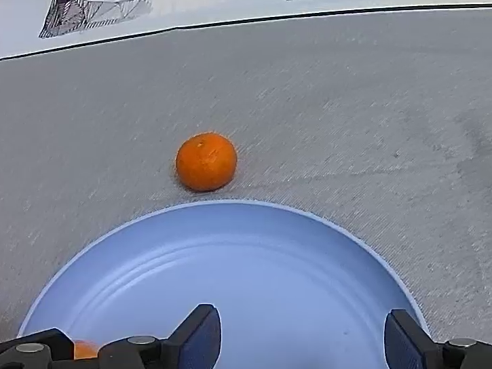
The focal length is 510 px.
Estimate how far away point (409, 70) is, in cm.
38.8
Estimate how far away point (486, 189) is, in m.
0.302
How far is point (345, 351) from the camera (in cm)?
23.4
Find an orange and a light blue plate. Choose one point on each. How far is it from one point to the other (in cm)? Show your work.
Orange: pixel (207, 156), depth ≈ 30.4 cm
Light blue plate: pixel (302, 296), depth ≈ 25.4 cm
Offset in the image plane ≈ 9.5 cm
Depth offset = 30.4 − 25.4 = 5.0 cm
Straight-line distance = √(offset in the image plane² + depth offset²) = √(9.5² + 5.0²) = 10.7 cm
